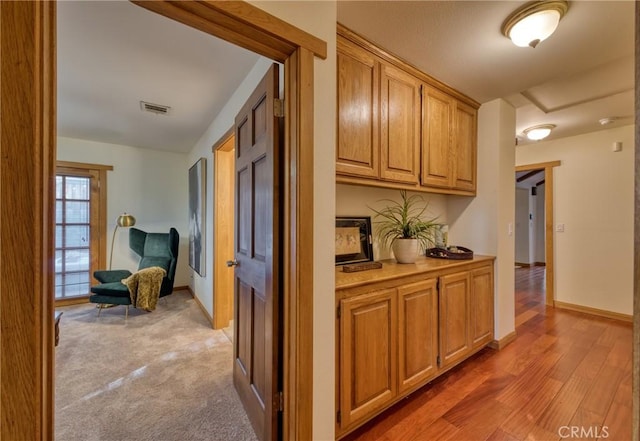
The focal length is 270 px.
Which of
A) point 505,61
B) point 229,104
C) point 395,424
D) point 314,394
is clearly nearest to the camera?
point 314,394

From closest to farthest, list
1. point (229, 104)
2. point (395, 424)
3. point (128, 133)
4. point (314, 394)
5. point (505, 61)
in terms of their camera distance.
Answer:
point (314, 394) → point (395, 424) → point (505, 61) → point (229, 104) → point (128, 133)

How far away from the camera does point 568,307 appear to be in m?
3.63

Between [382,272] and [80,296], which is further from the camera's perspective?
[80,296]

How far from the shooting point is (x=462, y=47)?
68.3 inches

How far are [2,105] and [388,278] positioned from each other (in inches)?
63.8

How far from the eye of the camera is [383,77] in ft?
5.93

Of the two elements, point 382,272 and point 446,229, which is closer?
point 382,272

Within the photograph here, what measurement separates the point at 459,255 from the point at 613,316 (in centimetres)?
279

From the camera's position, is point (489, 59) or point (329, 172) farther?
point (489, 59)

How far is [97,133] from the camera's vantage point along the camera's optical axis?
3.54m

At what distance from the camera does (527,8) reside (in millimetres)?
1394

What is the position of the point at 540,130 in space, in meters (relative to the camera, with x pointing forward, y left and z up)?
(3.19, -2.63, 1.07)

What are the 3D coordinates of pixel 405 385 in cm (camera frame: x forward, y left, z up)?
(167, -54, -103)

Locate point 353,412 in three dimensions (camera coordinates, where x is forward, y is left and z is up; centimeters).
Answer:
(143, -18, -103)

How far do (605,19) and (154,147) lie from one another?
4.97 meters

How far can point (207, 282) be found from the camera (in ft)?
10.6

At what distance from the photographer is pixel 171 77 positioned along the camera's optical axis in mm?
2117

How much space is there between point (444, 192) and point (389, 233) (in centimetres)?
59

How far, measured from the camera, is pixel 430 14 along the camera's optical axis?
147cm

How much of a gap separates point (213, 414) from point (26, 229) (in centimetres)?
155

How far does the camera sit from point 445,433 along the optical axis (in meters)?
1.51

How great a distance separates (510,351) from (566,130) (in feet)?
9.58
